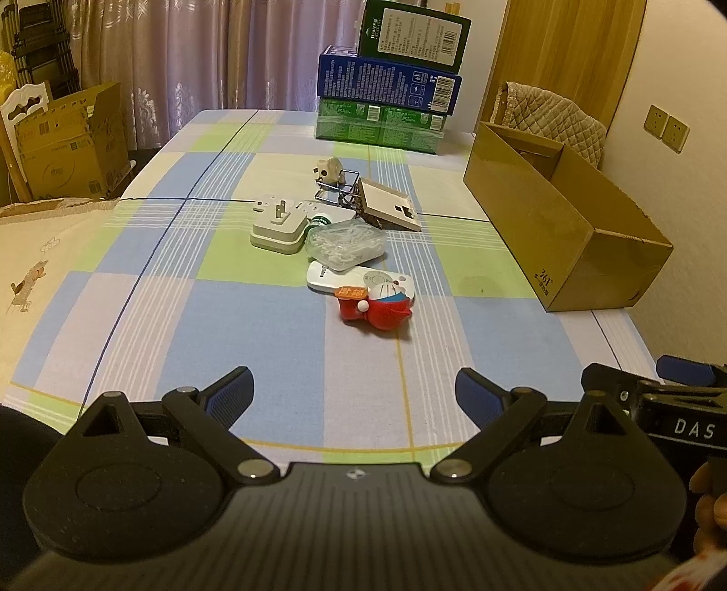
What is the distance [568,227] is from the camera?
0.333m

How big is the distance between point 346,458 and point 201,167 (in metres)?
0.525

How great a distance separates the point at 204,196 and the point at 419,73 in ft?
1.481

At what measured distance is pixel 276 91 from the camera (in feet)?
4.611

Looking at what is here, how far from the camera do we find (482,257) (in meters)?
0.445

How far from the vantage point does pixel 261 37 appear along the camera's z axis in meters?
1.190

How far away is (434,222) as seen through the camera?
0.492 meters

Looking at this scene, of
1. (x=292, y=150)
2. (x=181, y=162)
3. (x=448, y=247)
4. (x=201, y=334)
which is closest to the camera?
(x=201, y=334)

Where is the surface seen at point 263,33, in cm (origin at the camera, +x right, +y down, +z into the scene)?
(-42.0, -115.2, 117.5)

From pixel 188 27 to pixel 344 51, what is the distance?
1167 mm

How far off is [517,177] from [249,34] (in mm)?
1420

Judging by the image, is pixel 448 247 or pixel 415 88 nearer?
pixel 448 247

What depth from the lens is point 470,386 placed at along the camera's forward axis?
11.9 cm

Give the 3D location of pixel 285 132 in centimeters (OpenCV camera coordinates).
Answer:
(-15.3, -33.6, 66.8)

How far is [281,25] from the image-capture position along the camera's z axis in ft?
3.836

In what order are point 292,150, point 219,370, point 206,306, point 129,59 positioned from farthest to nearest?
1. point 129,59
2. point 292,150
3. point 206,306
4. point 219,370

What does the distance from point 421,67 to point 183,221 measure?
0.507 metres

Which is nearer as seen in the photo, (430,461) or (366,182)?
(430,461)

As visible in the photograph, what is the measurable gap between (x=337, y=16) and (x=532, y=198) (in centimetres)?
137.1

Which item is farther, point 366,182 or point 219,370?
point 366,182

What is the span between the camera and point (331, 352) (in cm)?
30.9

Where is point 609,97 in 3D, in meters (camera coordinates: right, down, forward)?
(0.810, -0.615, 0.728)

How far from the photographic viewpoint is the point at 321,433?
253 millimetres
